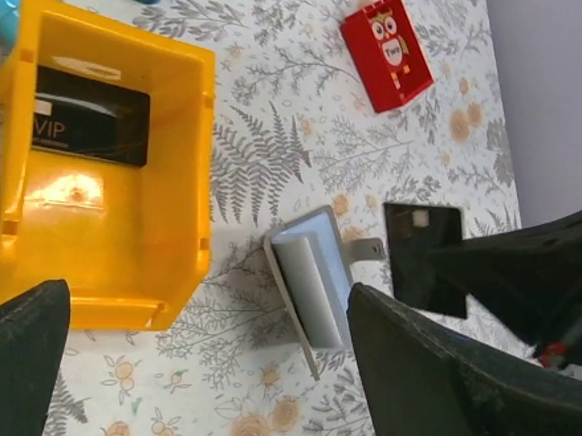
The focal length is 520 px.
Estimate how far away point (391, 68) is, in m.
0.518
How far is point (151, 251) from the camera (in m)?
0.358
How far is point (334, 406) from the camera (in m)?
0.474
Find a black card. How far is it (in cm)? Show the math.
Location: (89, 118)
Edges: (85, 155), (98, 81)
Apparent size = sqrt((98 - 85)**2 + (155 - 81)**2) = 75 px
Actual size ~ 5.3 cm
Depth = focal length * actual size / apparent size = 520 * 5.3 / 75 = 36.7 cm
